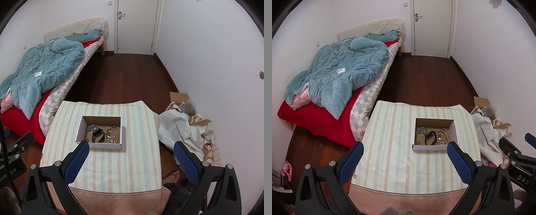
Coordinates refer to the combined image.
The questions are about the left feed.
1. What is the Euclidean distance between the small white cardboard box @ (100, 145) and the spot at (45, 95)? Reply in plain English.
My estimate is 21.6 inches.
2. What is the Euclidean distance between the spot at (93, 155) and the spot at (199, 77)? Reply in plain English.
My estimate is 40.9 inches.
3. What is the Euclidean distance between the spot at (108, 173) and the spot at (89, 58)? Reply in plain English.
My estimate is 49.5 inches.
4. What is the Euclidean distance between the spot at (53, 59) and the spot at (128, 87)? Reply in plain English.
My estimate is 41.4 inches.
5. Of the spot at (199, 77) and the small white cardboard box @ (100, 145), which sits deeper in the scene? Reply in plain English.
That would be the spot at (199, 77).
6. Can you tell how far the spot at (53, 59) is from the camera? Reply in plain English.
Roughly 31.4 inches.
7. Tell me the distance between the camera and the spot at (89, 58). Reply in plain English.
42.4 inches, roughly.
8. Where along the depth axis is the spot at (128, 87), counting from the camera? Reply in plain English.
52.5 inches.
